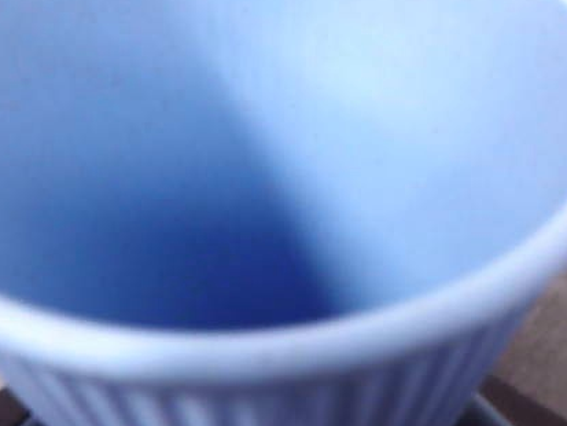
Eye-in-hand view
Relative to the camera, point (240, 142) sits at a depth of 11.1 centimetres.
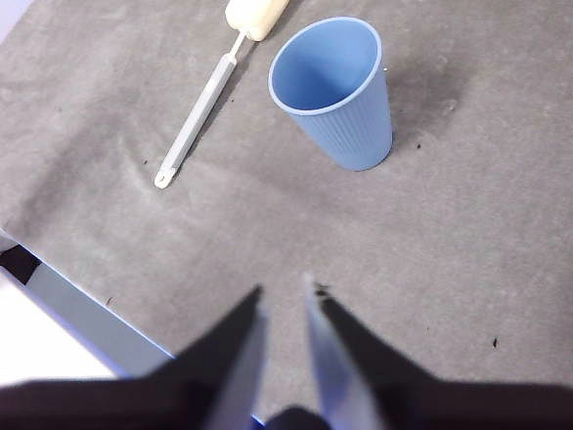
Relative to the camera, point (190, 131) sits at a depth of 47.4 centimetres.
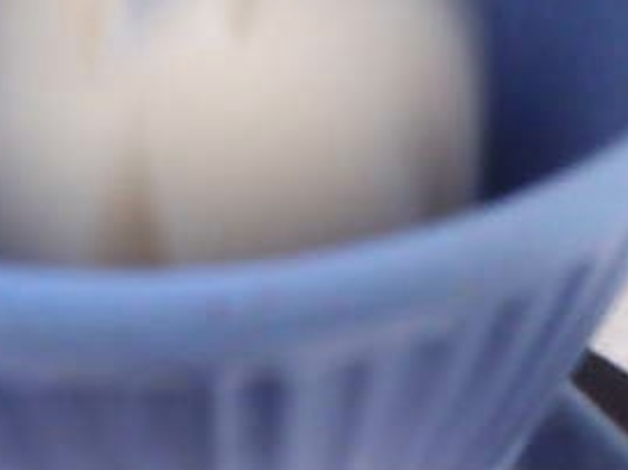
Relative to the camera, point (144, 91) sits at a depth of 11.7 centimetres.
